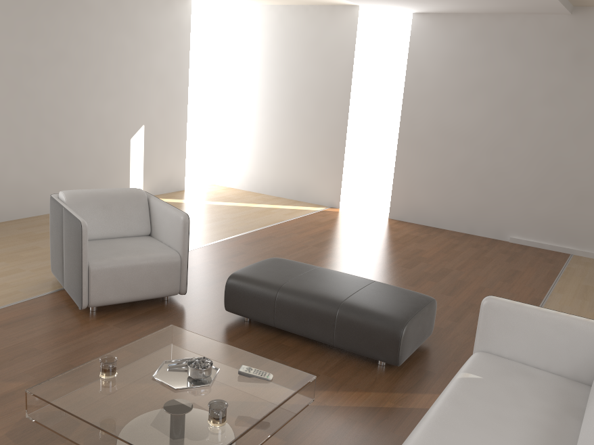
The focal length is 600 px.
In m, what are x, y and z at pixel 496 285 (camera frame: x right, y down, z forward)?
(1.77, 0.56, 5.38)

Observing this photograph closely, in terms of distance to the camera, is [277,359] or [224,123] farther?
[224,123]

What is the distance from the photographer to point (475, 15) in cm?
678

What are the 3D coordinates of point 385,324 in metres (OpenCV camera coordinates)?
(0.51, 0.60, 3.51)

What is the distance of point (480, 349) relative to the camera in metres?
3.08

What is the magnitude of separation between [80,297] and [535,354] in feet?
9.06

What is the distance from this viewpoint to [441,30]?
700 centimetres

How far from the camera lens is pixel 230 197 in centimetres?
818

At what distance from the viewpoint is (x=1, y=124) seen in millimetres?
5868

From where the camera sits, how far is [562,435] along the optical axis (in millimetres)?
2373

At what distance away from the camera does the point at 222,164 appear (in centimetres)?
892

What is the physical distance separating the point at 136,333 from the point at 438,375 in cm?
189

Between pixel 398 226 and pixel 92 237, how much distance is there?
3978mm

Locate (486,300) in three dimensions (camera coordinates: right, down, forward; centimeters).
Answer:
(95, 39, 303)

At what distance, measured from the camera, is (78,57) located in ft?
21.3

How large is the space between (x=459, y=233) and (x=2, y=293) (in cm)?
502

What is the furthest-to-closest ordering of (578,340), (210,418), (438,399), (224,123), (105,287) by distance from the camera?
(224,123) → (105,287) → (578,340) → (438,399) → (210,418)

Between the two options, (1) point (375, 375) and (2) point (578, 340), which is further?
(1) point (375, 375)

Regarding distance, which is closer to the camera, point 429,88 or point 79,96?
point 79,96

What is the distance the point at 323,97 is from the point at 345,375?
5.09 metres

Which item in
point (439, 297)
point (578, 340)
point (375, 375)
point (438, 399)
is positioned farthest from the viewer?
point (439, 297)

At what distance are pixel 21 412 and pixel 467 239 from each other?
532cm

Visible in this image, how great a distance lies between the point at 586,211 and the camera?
654 centimetres
